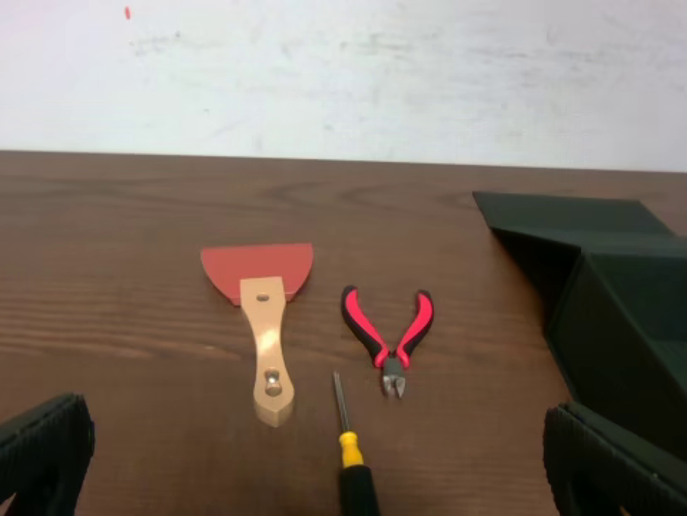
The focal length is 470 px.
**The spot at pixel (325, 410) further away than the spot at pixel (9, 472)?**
Yes

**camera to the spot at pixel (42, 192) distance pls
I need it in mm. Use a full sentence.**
The distance between the lens and the spot at pixel (42, 192) is 501 millimetres.

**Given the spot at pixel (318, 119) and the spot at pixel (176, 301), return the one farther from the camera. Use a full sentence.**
For the spot at pixel (318, 119) versus the spot at pixel (176, 301), the deeper object is the spot at pixel (318, 119).

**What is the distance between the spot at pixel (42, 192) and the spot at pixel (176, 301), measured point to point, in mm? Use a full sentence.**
The straight-line distance between the spot at pixel (42, 192) and the spot at pixel (176, 301) is 264 millimetres.

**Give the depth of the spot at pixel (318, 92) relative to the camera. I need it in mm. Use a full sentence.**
From the viewpoint of this photo, the spot at pixel (318, 92) is 566 millimetres away.

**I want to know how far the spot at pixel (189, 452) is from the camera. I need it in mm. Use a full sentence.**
From where the picture was taken, the spot at pixel (189, 452) is about 264 millimetres away.

